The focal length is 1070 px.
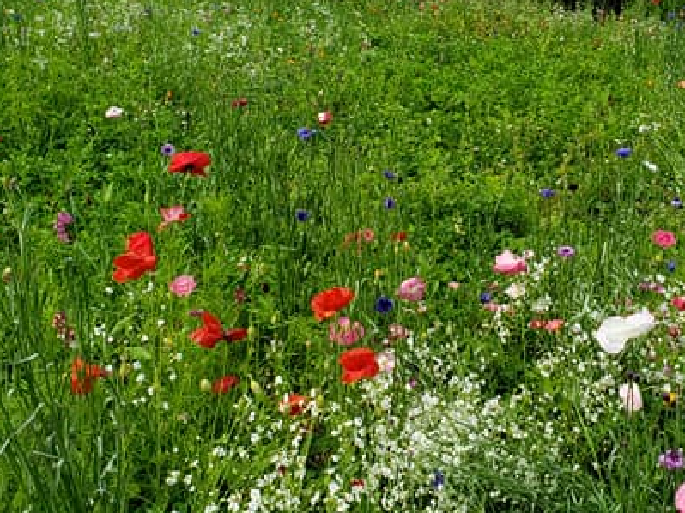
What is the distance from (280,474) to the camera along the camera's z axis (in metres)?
2.24

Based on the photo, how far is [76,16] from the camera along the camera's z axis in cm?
673

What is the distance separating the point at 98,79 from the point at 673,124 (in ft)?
9.08

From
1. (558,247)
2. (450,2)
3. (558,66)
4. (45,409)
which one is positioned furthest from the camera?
(450,2)

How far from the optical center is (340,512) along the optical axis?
203cm

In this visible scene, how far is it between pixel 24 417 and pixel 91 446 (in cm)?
16

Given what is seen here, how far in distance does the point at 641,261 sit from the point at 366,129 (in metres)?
2.12

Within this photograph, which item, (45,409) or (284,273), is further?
(284,273)

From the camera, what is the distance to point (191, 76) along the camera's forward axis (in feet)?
17.6

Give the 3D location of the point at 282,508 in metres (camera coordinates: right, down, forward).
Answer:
(-0.11, 0.49, 2.16)

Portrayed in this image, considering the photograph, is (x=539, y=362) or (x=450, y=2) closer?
(x=539, y=362)

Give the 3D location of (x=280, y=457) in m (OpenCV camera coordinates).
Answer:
(-0.12, 0.41, 2.22)

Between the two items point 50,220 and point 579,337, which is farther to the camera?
point 50,220

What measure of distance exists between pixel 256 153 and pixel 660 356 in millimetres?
2027

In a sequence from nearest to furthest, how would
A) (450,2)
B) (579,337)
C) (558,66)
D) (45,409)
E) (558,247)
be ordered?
(45,409) → (579,337) → (558,247) → (558,66) → (450,2)

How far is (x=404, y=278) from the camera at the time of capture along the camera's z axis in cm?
309

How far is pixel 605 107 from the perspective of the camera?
5229mm

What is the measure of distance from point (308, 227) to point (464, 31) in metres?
4.32

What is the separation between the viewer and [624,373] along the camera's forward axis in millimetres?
2529

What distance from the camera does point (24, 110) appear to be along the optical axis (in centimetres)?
483

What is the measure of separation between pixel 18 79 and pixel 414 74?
6.89ft

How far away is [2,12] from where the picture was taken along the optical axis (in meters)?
6.49

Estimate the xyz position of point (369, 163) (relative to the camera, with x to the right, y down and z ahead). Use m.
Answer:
(0.11, -0.36, 4.16)
